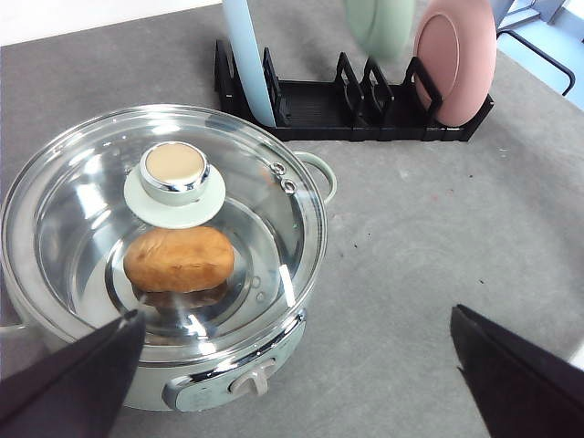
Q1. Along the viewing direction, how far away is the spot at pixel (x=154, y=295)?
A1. Close to 394 millimetres.

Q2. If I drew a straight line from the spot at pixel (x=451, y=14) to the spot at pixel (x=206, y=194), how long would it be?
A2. I get 453 millimetres.

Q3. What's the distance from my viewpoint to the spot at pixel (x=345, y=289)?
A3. About 481 millimetres from the camera.

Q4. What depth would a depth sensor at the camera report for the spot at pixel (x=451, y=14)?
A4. I'd estimate 561 millimetres.

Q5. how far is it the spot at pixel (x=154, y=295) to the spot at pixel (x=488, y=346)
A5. approx 357 millimetres

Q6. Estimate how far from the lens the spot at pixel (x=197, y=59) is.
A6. Depth: 674 millimetres.

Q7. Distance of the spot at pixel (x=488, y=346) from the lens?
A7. 90 millimetres, roughly.

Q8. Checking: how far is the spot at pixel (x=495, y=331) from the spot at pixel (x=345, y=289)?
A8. It comes to 395 millimetres.

